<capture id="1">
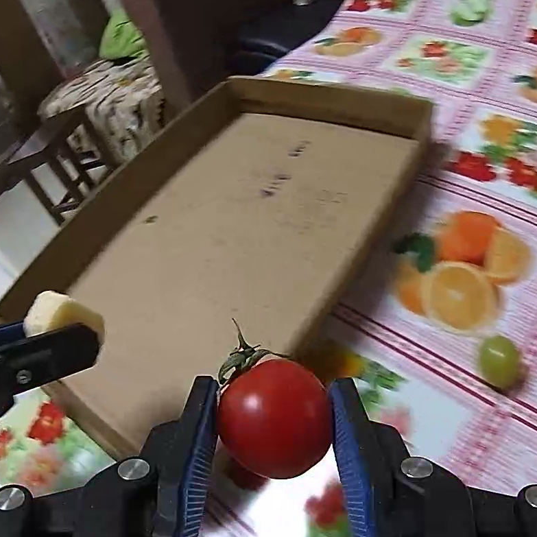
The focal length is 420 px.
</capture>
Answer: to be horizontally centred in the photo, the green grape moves left.
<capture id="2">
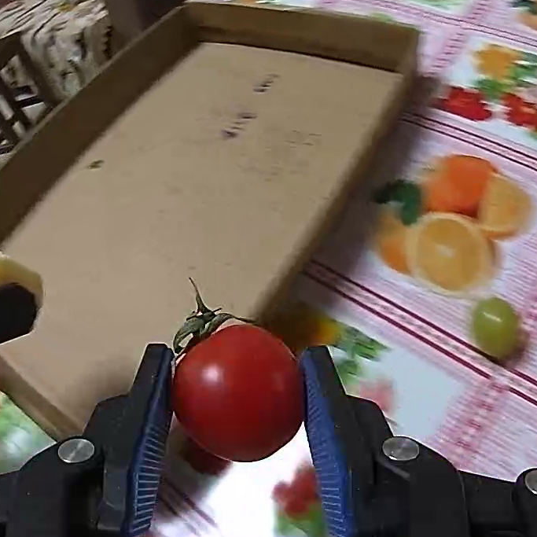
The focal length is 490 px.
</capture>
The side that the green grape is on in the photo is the right.
